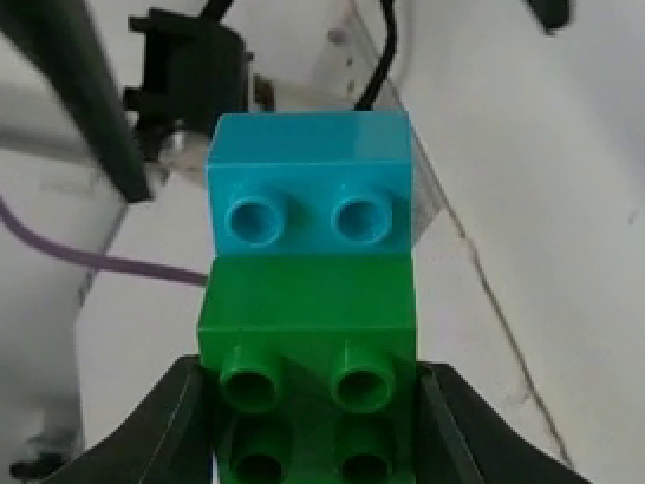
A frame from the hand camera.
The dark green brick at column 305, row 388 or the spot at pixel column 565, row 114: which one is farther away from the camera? spot at pixel column 565, row 114
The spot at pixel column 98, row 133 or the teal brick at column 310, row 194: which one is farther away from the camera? spot at pixel column 98, row 133
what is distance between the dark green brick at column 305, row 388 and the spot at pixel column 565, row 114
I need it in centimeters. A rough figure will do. 35
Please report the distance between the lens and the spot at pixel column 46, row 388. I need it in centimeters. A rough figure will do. 132
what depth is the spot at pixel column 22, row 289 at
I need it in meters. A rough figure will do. 1.18
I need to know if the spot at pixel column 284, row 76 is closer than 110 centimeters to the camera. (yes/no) yes
